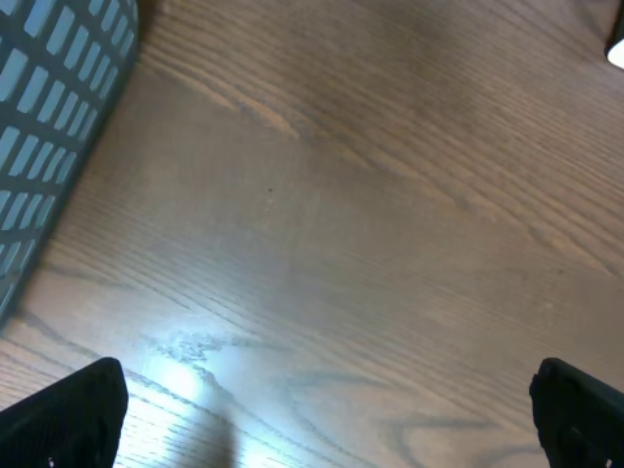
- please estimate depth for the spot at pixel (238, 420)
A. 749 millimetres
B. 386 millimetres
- B.
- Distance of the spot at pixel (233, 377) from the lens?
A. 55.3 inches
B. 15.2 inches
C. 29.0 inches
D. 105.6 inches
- B.
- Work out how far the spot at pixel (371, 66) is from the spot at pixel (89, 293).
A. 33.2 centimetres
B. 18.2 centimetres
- A.
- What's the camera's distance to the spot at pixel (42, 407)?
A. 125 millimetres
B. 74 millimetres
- B.
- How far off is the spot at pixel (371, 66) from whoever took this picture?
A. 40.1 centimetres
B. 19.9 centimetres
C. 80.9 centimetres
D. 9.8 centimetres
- A.
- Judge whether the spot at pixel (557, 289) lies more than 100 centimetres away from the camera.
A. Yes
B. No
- B.
